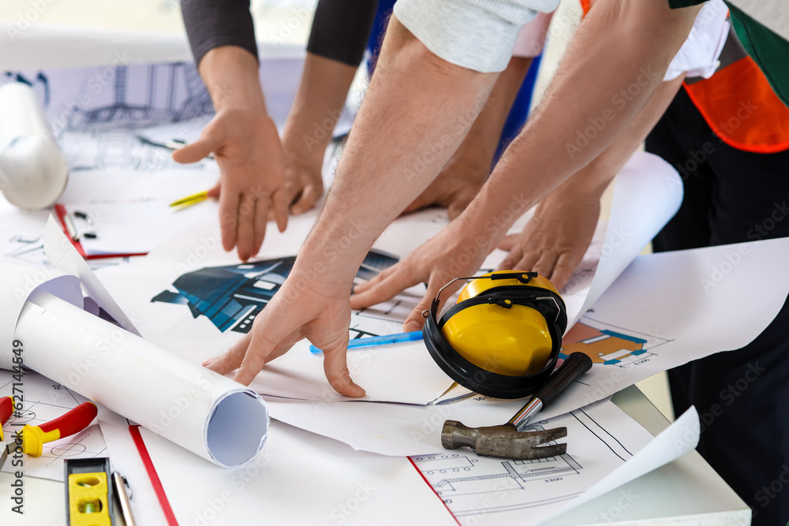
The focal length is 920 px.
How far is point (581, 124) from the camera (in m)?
1.241
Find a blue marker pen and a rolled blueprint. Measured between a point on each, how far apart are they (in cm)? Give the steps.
Blue marker pen: pixel (378, 341), depth ≈ 120.6 cm
Rolled blueprint: pixel (143, 382), depth ≈ 97.7 cm
Difference in the image plane ≈ 24.7 cm
Depth difference = 120.6 − 97.7 = 22.9 cm
Total distance = √(difference in the image plane² + depth difference²) = √(24.7² + 22.9²) = 33.7 cm
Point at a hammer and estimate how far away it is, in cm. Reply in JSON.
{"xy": [520, 420], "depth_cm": 101.6}
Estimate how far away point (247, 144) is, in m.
1.591
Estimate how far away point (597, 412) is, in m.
1.063
